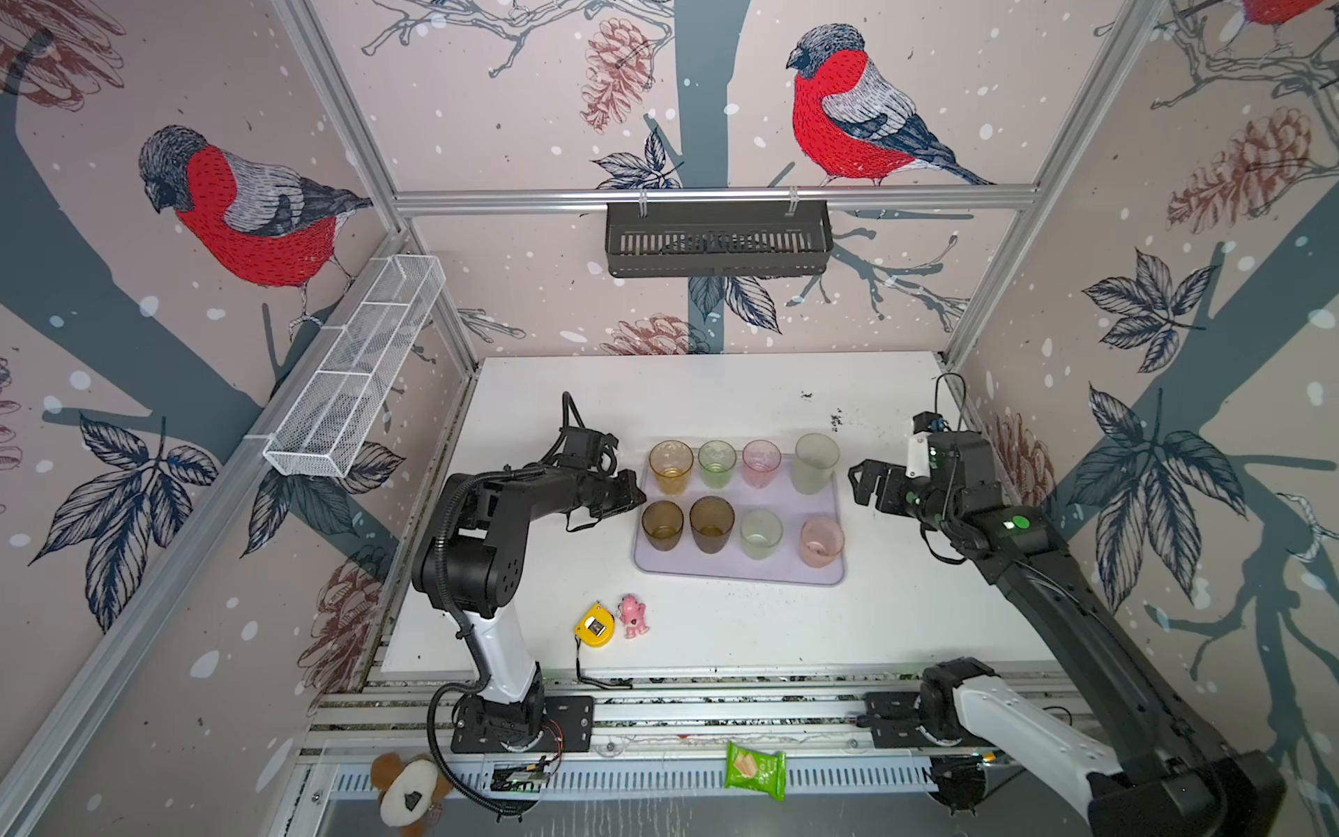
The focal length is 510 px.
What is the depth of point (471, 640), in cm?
54.4
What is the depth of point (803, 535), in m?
0.866
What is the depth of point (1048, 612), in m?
0.476
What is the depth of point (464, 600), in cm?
50.2
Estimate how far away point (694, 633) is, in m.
0.828
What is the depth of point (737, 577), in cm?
89.3
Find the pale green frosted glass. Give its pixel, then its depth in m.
(813, 455), 0.931 m
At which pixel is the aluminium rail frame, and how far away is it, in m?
(742, 739), 0.735 m
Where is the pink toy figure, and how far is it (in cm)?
(634, 615), 83.0 cm
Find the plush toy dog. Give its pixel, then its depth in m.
(412, 795), 0.666 m
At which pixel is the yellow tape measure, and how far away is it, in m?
(598, 626), 0.812 m
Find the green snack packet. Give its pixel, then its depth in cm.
(741, 765), 69.6 cm
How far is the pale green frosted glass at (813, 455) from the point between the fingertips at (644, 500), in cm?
33.3
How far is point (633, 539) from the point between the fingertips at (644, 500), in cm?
8.5
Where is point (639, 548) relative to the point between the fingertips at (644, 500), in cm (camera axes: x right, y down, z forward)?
-0.3, 7.4, -6.8
